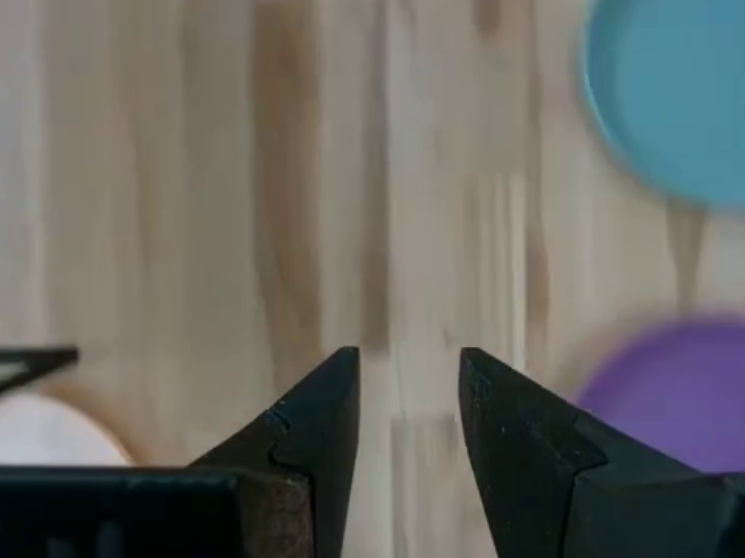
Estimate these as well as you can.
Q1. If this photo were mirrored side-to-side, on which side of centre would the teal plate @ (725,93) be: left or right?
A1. Left

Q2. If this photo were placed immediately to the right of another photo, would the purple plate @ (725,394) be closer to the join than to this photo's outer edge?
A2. No

